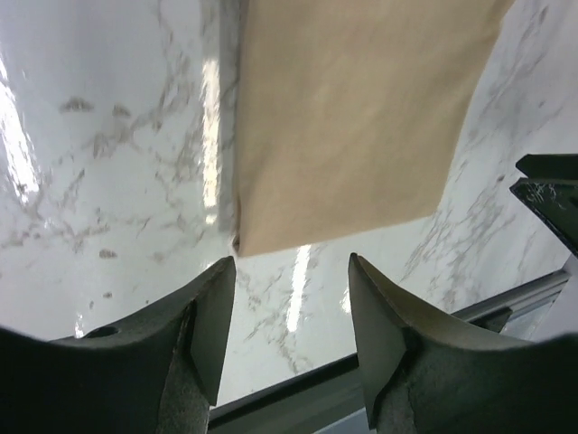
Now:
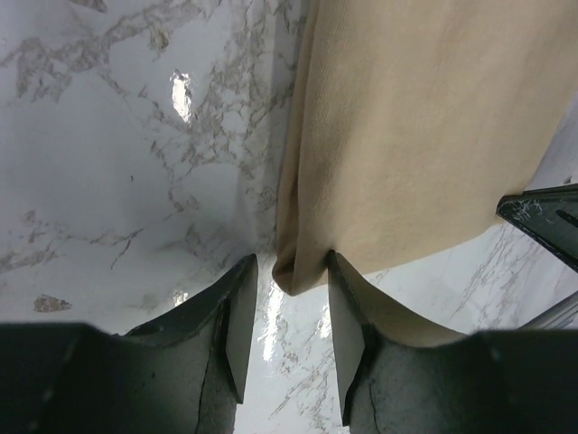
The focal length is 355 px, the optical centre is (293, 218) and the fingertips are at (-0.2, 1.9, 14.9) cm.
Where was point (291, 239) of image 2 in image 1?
[242, 223]
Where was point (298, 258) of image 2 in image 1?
[242, 236]
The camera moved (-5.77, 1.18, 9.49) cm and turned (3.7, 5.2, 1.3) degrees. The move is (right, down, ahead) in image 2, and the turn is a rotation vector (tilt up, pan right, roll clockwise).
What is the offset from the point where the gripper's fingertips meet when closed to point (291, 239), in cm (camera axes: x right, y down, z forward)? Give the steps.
In image 1: (242, 223)
Lens distortion: small
Corrected for the turn = (242, 223) rotated by (-3.7, -5.2, -1.3) degrees = (209, 248)
Parallax in x = 209 - 291 = -82 px
Pixels from centre = 209 - 293 = -84 px
Depth = (focal length * move right - pixels from centre * move ahead) / parallax = (355 * (-5.77) - (-84) * 9.49) / (-82) = (-2048.35 - (-797.16)) / (-82) = -1251.19 / (-82) = 15.3 cm
Right of the camera = (x - centre x) * depth / focal length = (291 - 293) * 15.3 / 355 = -0.1 cm
Down from the camera = (y - centre y) * depth / focal length = (239 - 218) * 15.3 / 355 = 0.9 cm
From the fingertips = (right, down, depth) - fingertips = (-0.1, 0.9, 15.3) - (-0.2, 1.9, 14.9) = (0.1, -1.0, 0.4) cm
Is that point where the fingertips would close? maybe
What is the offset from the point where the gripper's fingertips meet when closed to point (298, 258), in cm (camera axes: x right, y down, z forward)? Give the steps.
In image 1: (242, 236)
Lens distortion: small
Corrected for the turn = (242, 236) rotated by (-3.7, -5.2, -1.3) degrees = (209, 261)
Parallax in x = 209 - 298 = -89 px
Pixels from centre = 209 - 293 = -84 px
Depth = (focal length * move right - pixels from centre * move ahead) / parallax = (355 * (-5.77) - (-84) * 9.49) / (-89) = (-2048.35 - (-797.16)) / (-89) = -1251.19 / (-89) = 14.1 cm
Right of the camera = (x - centre x) * depth / focal length = (298 - 293) * 14.1 / 355 = 0.2 cm
Down from the camera = (y - centre y) * depth / focal length = (258 - 218) * 14.1 / 355 = 1.6 cm
From the fingertips = (right, down, depth) - fingertips = (0.2, 1.6, 14.1) - (-0.2, 1.9, 14.9) = (0.4, -0.3, -0.8) cm
Is that point where the fingertips would close? yes
